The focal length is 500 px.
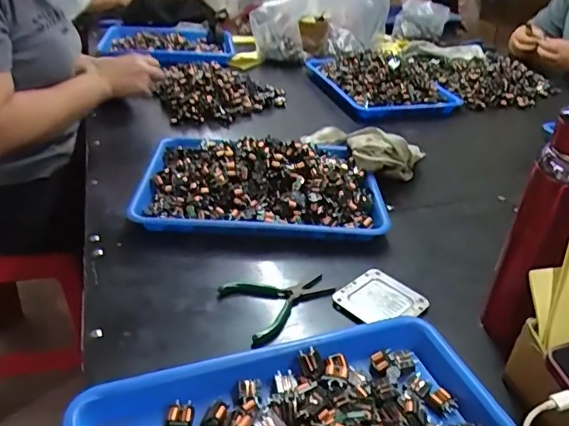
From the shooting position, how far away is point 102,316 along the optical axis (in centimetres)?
50.4

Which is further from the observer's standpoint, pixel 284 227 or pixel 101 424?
pixel 284 227

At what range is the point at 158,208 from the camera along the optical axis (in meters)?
0.657

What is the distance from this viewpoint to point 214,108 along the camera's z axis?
976 mm

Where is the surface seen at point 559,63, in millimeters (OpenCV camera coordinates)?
(687, -375, 1259)

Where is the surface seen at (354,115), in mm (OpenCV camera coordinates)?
(144, -200, 1034)

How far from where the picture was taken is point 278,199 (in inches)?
26.07

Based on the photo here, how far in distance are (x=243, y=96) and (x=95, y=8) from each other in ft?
2.265

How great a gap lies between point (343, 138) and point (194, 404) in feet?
1.870

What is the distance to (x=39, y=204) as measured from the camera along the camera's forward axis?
91.4 centimetres

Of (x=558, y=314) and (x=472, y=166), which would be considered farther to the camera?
(x=472, y=166)

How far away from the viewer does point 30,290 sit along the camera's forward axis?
1.362 m

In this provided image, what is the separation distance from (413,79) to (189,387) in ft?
2.853

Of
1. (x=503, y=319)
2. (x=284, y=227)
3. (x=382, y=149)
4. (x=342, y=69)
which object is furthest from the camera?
(x=342, y=69)

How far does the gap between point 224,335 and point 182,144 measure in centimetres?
37.9

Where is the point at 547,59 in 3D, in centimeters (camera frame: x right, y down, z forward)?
(65.6, -38.4, 125.6)

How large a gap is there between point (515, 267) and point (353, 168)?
1.069ft

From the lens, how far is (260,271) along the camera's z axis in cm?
60.1

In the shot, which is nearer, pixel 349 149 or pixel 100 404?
pixel 100 404

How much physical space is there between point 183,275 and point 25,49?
1.563ft

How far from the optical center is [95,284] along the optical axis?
55.0 cm

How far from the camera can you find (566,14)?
1.415 m

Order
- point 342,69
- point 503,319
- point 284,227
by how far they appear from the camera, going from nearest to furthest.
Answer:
point 503,319 < point 284,227 < point 342,69
